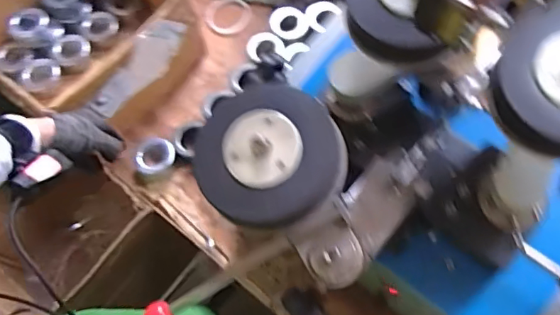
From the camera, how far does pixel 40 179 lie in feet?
1.839

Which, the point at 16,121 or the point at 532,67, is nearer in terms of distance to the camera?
the point at 532,67

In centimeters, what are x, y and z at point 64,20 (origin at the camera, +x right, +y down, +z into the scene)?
(-41.5, -26.6, 101.3)

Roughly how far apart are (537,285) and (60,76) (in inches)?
34.52

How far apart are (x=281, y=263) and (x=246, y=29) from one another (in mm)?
469

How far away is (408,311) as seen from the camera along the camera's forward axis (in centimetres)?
67.2

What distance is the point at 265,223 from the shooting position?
0.444m

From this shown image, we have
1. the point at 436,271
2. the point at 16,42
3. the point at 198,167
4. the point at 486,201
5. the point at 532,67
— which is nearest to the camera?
the point at 532,67

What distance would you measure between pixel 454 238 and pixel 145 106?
619 millimetres

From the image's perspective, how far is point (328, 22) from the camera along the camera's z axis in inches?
36.63

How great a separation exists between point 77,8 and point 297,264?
65.5 cm

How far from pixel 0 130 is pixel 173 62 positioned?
0.443m

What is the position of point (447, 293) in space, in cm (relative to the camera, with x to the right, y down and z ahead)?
(20.2, 16.3, 58.8)

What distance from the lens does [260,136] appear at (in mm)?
451

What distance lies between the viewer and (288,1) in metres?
1.018

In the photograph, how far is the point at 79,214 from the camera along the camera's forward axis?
1202mm

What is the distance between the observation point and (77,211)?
120.3 centimetres

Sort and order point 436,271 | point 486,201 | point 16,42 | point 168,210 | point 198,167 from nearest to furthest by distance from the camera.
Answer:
1. point 198,167
2. point 486,201
3. point 436,271
4. point 168,210
5. point 16,42

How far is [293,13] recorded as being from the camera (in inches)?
38.44

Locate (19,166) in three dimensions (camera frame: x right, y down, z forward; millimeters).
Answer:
(-274, 10, 556)

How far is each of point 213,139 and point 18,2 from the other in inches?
28.22

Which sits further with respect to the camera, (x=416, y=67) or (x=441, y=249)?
(x=441, y=249)

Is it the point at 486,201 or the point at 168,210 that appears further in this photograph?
the point at 168,210
